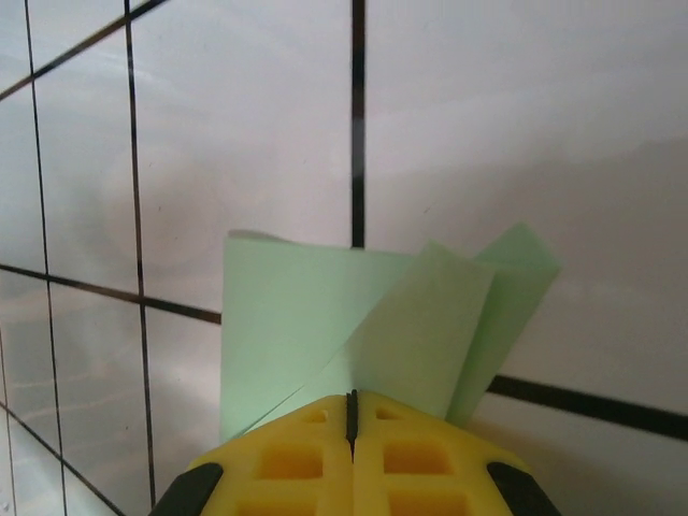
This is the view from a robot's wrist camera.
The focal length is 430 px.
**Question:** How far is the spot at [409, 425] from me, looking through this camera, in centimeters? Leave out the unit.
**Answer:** 7.5

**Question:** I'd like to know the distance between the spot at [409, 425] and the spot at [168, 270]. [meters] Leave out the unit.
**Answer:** 0.103

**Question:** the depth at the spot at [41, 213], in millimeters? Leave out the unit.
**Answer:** 217

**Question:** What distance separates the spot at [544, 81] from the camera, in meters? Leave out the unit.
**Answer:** 0.068

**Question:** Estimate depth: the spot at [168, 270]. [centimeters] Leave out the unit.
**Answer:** 14.4

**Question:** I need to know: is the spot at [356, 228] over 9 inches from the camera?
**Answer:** No

